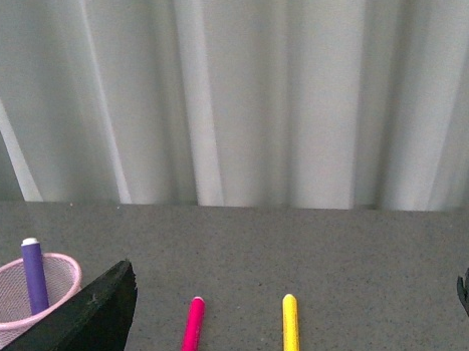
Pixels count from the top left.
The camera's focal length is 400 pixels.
Query: Gripper to the right of the pink pen at column 196, row 310?
Options: No | Yes
Result: Yes
Query: In the camera's frame, what displacement brings the pink pen at column 196, row 310 to where the purple pen at column 31, row 250 is? Give left/right, up/down and forward/back.
Options: 141 mm left, then 78 mm down, then 74 mm back | 141 mm right, then 78 mm down, then 74 mm back | 141 mm right, then 78 mm up, then 74 mm back | 141 mm left, then 78 mm up, then 74 mm back
Result: 141 mm left, then 78 mm up, then 74 mm back
